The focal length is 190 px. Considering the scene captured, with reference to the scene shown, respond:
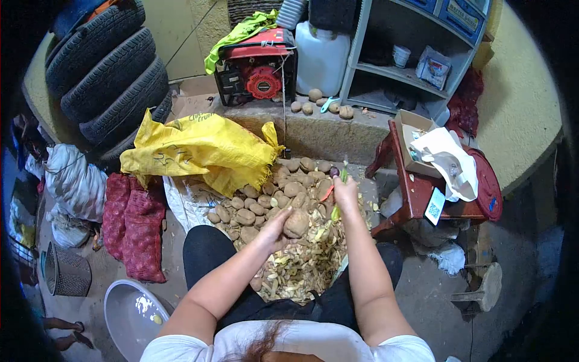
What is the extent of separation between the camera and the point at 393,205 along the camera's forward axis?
0.88m

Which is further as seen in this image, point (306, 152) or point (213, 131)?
point (306, 152)

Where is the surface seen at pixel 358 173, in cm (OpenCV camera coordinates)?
(42.5, -6.0, 105.2)

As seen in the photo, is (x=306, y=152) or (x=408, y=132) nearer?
(x=408, y=132)

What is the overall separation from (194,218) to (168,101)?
78.1 centimetres

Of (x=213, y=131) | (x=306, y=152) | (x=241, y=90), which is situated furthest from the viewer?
(x=306, y=152)

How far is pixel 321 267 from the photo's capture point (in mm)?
727

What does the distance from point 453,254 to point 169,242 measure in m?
1.75

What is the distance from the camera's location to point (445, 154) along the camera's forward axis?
0.51m

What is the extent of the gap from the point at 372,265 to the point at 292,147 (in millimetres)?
795

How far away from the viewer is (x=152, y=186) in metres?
0.81

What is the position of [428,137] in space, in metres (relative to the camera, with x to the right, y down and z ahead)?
(0.596, -0.197, 0.596)

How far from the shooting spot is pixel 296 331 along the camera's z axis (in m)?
0.22

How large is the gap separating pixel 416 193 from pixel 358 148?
0.47m

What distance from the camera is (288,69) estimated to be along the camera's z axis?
0.67 m

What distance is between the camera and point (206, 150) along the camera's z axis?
0.64 metres

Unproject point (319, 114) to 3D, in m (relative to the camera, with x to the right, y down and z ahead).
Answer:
(0.153, -0.323, 0.817)

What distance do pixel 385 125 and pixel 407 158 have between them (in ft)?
1.06

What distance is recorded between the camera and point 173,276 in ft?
2.55

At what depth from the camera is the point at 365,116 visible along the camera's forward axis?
81.4 cm

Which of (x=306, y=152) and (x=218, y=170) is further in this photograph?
(x=306, y=152)

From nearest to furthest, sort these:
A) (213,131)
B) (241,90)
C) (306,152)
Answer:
1. (213,131)
2. (241,90)
3. (306,152)

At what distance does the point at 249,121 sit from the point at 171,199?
527mm
